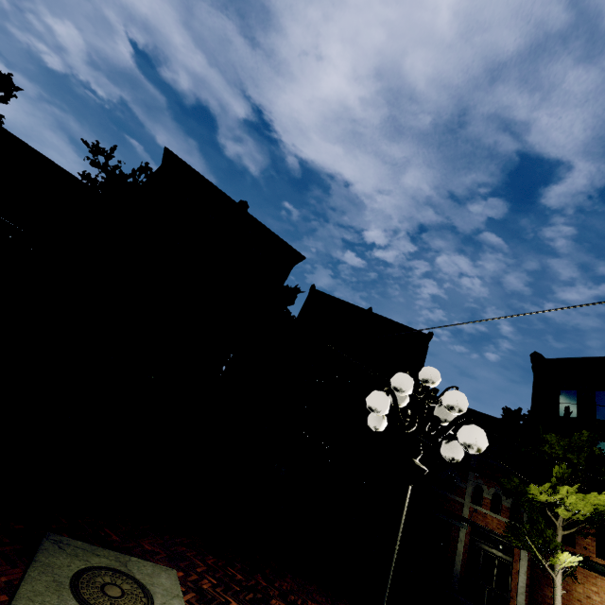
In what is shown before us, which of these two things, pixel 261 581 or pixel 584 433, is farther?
pixel 584 433

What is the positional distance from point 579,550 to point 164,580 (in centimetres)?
2139

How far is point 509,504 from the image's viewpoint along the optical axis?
17734mm

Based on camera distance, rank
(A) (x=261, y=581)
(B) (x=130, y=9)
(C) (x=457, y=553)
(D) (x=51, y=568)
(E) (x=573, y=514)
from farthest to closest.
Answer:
(B) (x=130, y=9)
(C) (x=457, y=553)
(E) (x=573, y=514)
(A) (x=261, y=581)
(D) (x=51, y=568)

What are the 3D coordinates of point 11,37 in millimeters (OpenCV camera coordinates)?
(-64323, -58675, 66938)

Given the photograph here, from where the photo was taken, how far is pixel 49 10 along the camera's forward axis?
6869cm

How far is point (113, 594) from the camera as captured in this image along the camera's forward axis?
378 centimetres

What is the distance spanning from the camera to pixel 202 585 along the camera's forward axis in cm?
497

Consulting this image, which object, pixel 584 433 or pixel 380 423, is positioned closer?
pixel 380 423

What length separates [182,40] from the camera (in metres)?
79.6

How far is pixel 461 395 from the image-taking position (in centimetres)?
311

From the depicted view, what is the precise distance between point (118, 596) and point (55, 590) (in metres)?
0.76

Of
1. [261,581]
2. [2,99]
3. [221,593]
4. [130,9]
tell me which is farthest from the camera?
[130,9]

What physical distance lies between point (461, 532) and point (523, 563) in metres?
3.04

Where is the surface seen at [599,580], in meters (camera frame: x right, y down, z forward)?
(14.15, 13.25, 14.40)

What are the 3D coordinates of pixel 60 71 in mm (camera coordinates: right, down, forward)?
(-57512, -54821, 71750)

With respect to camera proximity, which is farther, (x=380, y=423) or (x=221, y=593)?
(x=221, y=593)

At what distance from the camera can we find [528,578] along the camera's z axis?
52.9 ft

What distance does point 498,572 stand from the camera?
16547 mm

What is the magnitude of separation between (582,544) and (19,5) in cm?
12042

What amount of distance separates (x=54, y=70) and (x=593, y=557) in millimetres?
114140

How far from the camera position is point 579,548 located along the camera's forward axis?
15.6 meters

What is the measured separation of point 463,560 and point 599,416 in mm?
11565
